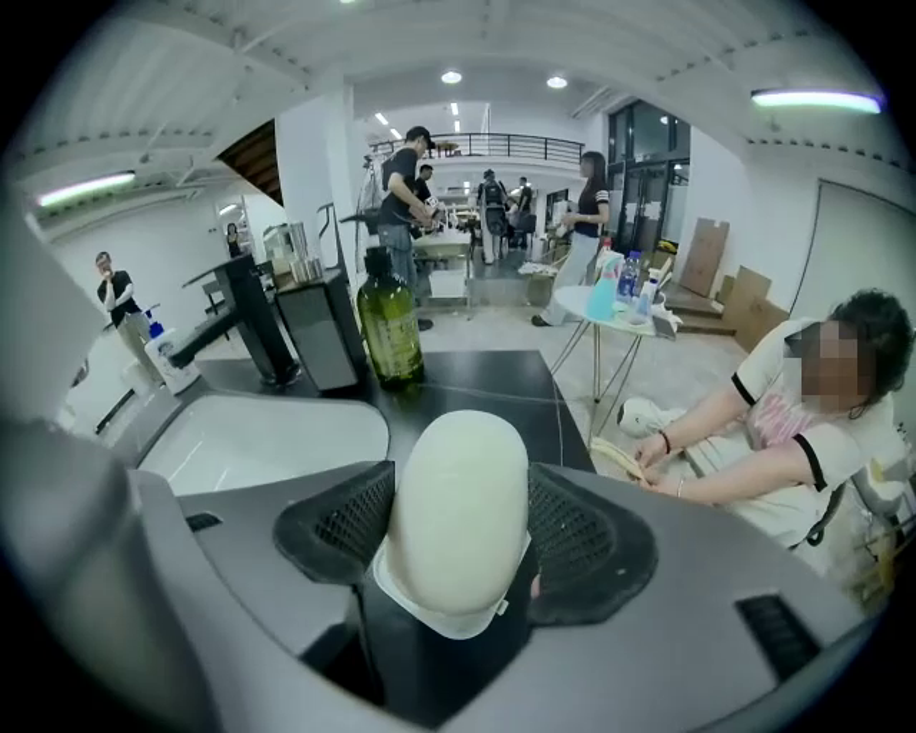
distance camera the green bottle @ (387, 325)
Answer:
~21.1 cm
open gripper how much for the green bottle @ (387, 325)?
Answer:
~5.7 cm
